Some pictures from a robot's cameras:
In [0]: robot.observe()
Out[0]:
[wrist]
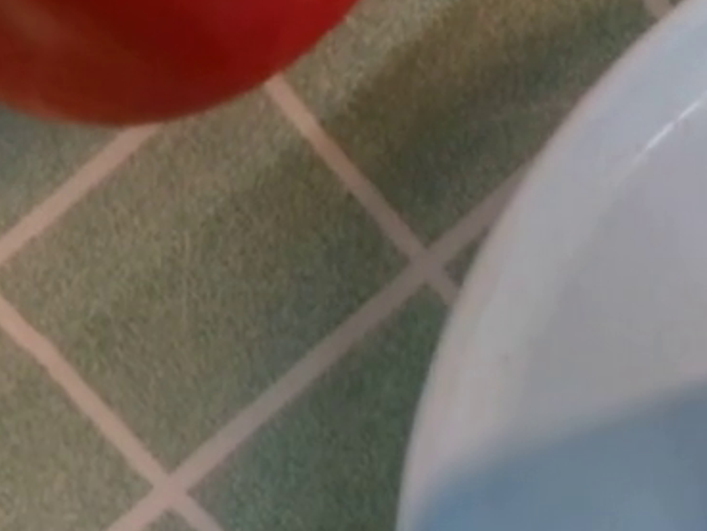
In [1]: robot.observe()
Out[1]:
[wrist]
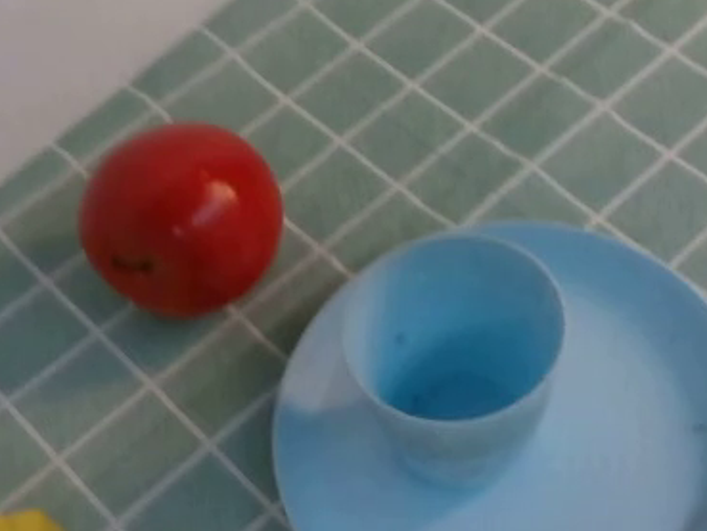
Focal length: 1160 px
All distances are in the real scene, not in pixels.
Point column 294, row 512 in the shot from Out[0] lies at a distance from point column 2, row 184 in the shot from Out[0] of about 6.0 cm.
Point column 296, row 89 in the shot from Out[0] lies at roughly 16.2 cm from the camera.
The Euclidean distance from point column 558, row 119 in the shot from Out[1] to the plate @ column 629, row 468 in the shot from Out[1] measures 17.7 cm.
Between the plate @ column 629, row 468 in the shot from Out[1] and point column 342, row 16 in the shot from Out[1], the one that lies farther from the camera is point column 342, row 16 in the shot from Out[1].
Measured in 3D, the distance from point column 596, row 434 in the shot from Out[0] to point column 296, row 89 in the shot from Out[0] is 6.3 cm.
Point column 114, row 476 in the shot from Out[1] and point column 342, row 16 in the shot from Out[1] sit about 26.0 cm from each other.
